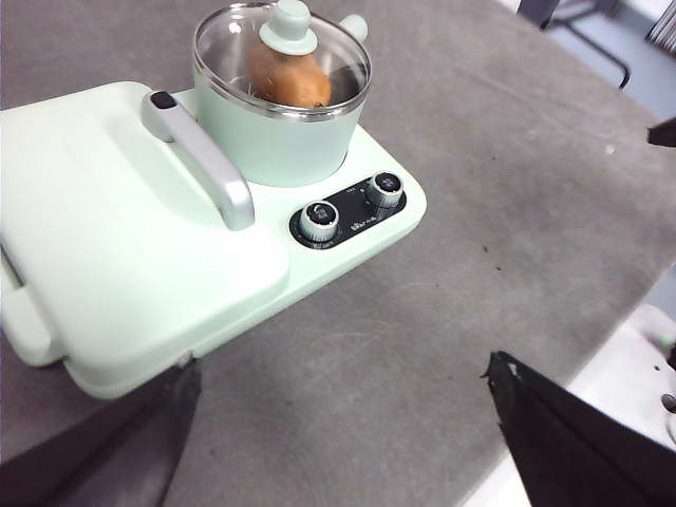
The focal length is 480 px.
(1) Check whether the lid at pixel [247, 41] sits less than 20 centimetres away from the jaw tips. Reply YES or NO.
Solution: NO.
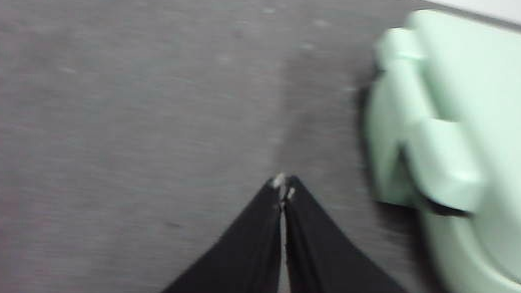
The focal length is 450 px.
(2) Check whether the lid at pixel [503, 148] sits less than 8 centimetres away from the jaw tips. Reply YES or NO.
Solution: NO.
